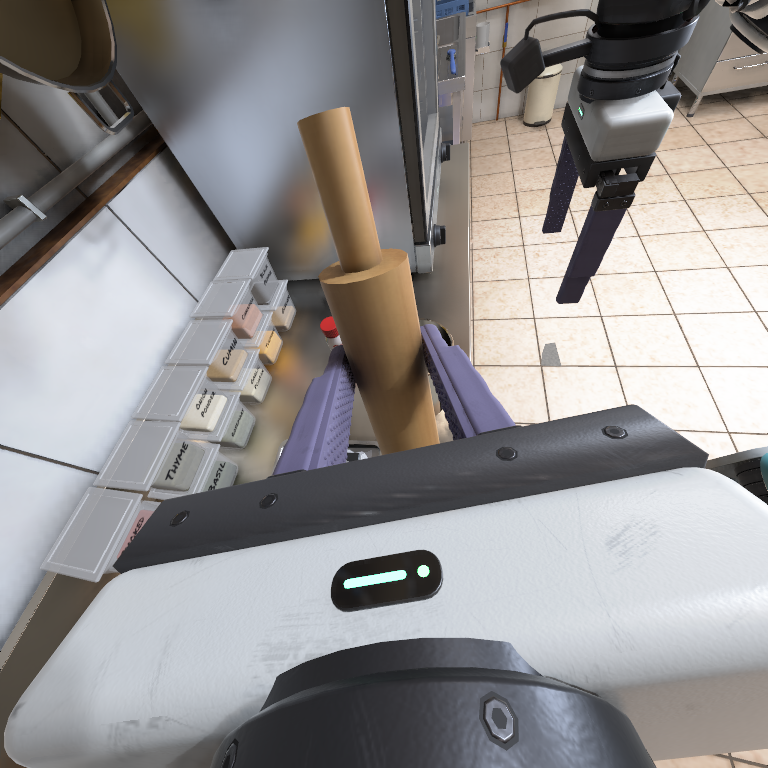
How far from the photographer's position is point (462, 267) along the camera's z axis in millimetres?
774

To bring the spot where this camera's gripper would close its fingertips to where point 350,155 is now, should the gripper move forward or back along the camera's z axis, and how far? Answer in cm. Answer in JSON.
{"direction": "back", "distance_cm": 8.2}

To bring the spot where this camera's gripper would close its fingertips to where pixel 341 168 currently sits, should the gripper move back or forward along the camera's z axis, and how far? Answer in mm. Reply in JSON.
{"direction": "back", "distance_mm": 82}

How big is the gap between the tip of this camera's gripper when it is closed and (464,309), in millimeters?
548

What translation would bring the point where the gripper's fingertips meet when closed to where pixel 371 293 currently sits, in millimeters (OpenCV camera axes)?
(-8, -21, -63)

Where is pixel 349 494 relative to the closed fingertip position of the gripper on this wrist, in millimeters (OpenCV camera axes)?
(-10, 48, -136)

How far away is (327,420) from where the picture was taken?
12.4cm

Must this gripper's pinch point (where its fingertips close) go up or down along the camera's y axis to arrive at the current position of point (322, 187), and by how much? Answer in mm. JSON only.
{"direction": "up", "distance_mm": 62}

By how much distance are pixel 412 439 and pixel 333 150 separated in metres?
0.162

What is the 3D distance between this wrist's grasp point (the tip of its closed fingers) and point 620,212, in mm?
250

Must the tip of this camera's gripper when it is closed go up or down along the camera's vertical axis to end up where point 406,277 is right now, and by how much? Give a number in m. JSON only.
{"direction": "up", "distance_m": 0.031}

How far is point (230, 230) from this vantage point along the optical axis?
0.738 metres

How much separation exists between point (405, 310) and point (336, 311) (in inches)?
1.40

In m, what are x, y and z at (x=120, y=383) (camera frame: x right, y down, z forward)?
(-0.484, -0.001, 0.560)

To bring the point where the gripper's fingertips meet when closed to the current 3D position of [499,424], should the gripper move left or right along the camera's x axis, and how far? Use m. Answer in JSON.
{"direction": "right", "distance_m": 0.035}

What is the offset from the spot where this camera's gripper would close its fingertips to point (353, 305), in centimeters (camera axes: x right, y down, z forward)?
(-1.6, -1.6, -5.9)

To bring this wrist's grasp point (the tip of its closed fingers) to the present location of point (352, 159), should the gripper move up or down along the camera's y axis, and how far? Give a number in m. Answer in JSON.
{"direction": "up", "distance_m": 0.071}

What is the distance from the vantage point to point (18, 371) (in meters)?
0.429

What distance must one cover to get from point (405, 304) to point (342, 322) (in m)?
0.034

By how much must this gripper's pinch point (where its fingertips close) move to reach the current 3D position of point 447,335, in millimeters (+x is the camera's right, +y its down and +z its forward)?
(95, -52, 256)
